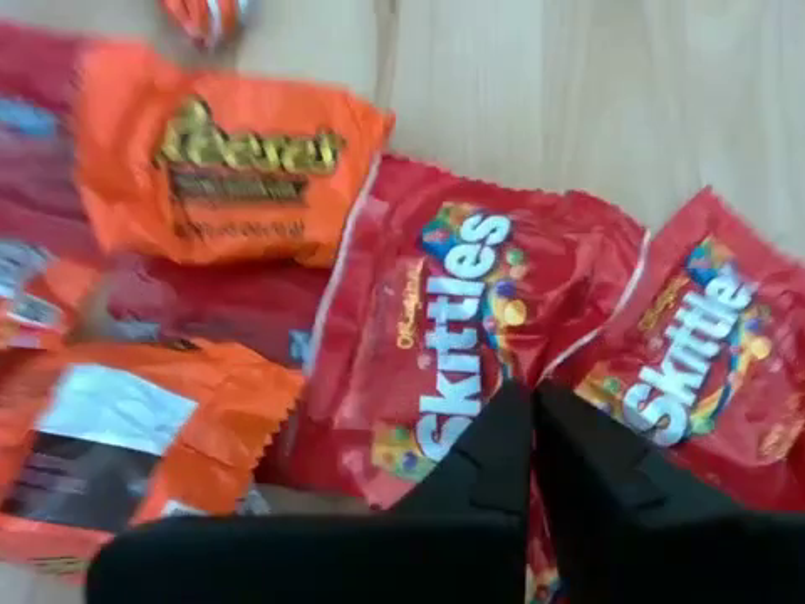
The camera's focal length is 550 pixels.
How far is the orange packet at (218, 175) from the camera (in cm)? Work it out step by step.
Physical span ≈ 5.0 cm
Edges: (199, 264), (241, 76)
Span in pixels = √((241 - 199)² + (264 - 76)²) = 193 px
Depth = focal length · physical span / span in pixels = 550 · 5.0 / 193 = 14.2 cm
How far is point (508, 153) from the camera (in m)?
0.160
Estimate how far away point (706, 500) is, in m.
0.061
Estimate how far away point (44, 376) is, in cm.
11.2
